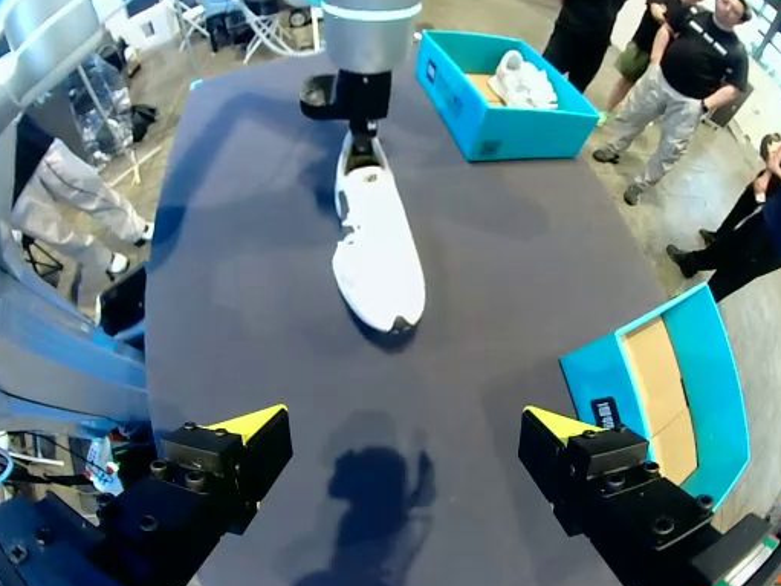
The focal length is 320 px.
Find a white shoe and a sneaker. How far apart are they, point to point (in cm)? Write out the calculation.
White shoe: at (378, 271), depth ~ 36.6 cm
Sneaker: at (602, 155), depth ~ 184.4 cm
Difference across the image ~ 173.7 cm
Depth difference = 184.4 - 36.6 = 147.8 cm
Total distance = sqrt(difference across the image**2 + depth difference**2) = sqrt(173.7**2 + 147.8**2) = 228.1 cm
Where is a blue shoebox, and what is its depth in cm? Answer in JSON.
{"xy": [486, 132], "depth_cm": 52.8}
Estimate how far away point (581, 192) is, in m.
0.611
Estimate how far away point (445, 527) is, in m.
0.352
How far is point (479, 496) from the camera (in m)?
0.373
